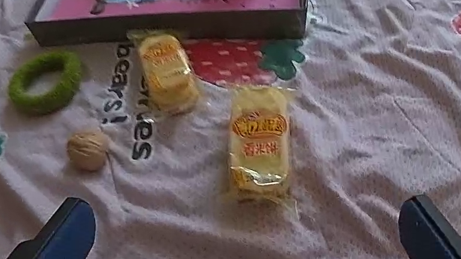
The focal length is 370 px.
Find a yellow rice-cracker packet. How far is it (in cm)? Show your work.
Location: (260, 108)
Edges: (229, 144), (289, 144)
Size in the image = 289 − 229 = 60 px
Actual size ≈ 4.0 cm
Distance = focal length × actual size / size in the image = 370 × 4.0 / 60 = 24.7 cm
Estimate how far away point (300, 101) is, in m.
0.297
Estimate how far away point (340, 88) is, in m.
0.302
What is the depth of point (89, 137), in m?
0.259
